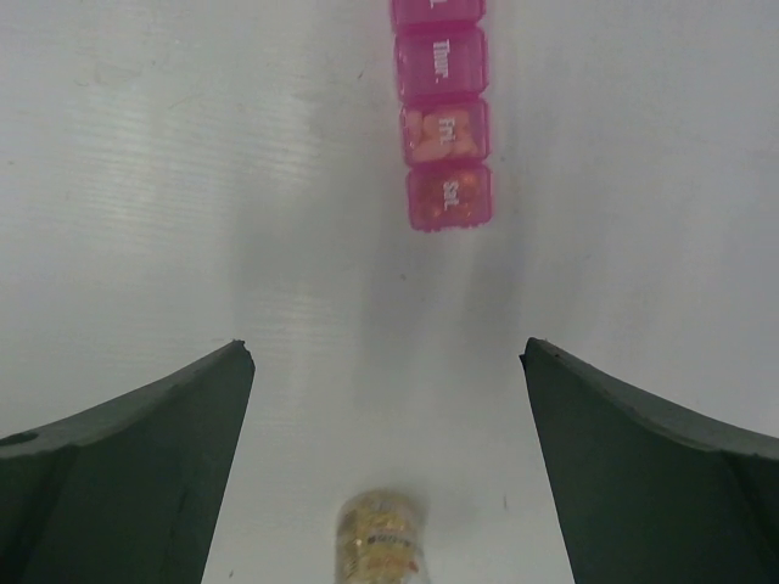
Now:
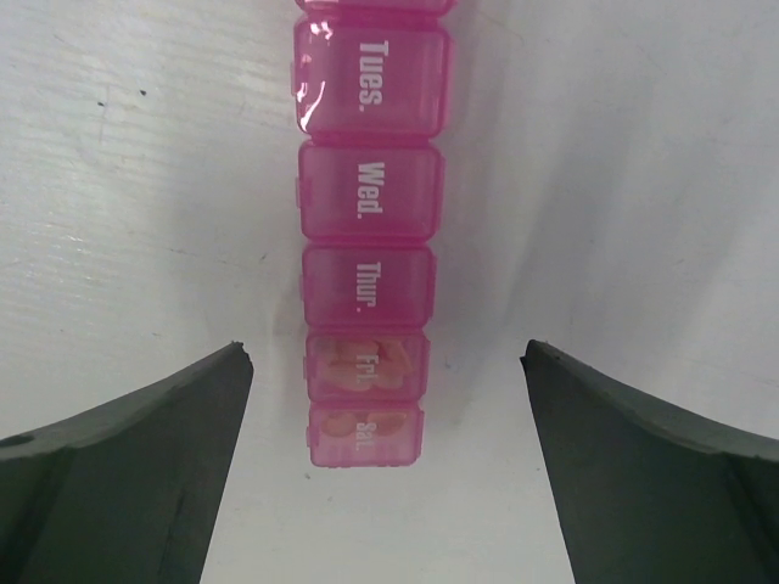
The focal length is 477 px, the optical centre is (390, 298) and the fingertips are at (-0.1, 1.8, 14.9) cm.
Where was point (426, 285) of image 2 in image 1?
[482, 55]
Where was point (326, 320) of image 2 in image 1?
[415, 93]
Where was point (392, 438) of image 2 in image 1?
[471, 198]
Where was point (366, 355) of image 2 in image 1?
[445, 119]
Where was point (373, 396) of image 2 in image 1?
[453, 159]
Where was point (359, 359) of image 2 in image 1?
[441, 123]
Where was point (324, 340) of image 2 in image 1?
[414, 115]
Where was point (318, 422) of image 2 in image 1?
[414, 188]
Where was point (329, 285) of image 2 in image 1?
[414, 64]
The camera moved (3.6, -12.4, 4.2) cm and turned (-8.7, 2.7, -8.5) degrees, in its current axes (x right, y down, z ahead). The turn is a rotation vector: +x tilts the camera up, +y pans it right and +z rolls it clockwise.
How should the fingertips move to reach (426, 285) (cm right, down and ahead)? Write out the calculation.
Match in image 1: (482, 55)
Lens distortion: small
With the camera's turn undone = (482, 55) rotated by (8.7, -2.7, 8.5) degrees = (510, -24)
Parallax in y = -24 − 285 = -309 px
Pixels from centre = -24 − 298 = -322 px
Depth = (focal length × move down − pixels from centre × move ahead) / parallax = (477 × (-12.4) − (-322) × 4.2) / (-309) = (-5914.8 − (-1352.4)) / (-309) = -4562.4 / (-309) = 14.8 cm
Right of the camera = (x − centre x) × depth / focal length = (426 − 390) × 14.8 / 477 = 1.1 cm
Down from the camera = (y − centre y) × depth / focal length = (285 − 298) × 14.8 / 477 = -0.4 cm
From the fingertips = (right, down, depth) − fingertips = (1.1, -0.4, 14.8) − (-0.1, 1.8, 14.9) = (1.2, -2.2, -0.1) cm
Between the fingers? no
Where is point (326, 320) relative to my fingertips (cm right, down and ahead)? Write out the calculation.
Match in image 1: (415, 93)
Lens distortion: small
With the camera's turn undone = (415, 93) rotated by (8.7, -2.7, 8.5) degrees = (432, 6)
Parallax in y = 6 − 320 = -314 px
Pixels from centre = 6 − 298 = -292 px
Depth = (focal length × move down − pixels from centre × move ahead) / parallax = (477 × (-12.4) − (-292) × 4.2) / (-314) = (-5914.8 − (-1226.4)) / (-314) = -4688.4 / (-314) = 14.9 cm
Right of the camera = (x − centre x) × depth / focal length = (326 − 390) × 14.9 / 477 = -2.0 cm
Down from the camera = (y − centre y) × depth / focal length = (320 − 298) × 14.9 / 477 = 0.7 cm
From the fingertips = (right, down, depth) − fingertips = (-2.0, 0.7, 14.9) − (-0.1, 1.8, 14.9) = (-1.9, -1.1, 0.0) cm
Between the fingers? maybe
